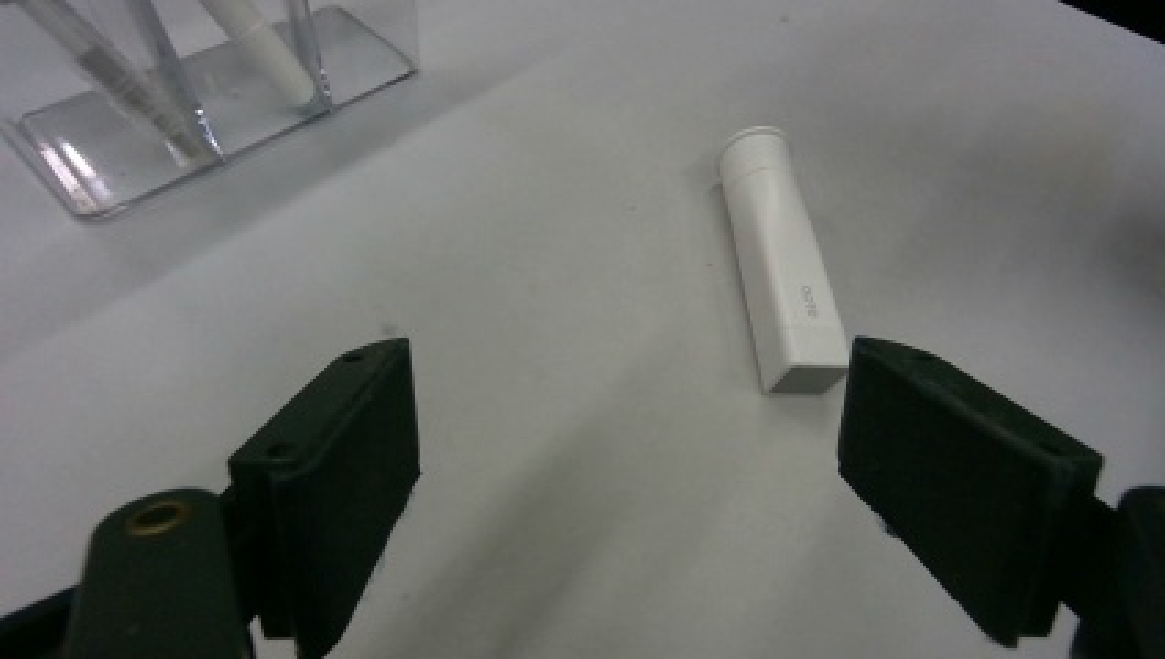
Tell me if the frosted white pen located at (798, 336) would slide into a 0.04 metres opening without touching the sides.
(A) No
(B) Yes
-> (B)
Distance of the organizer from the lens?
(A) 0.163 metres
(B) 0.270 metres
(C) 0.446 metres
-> (A)
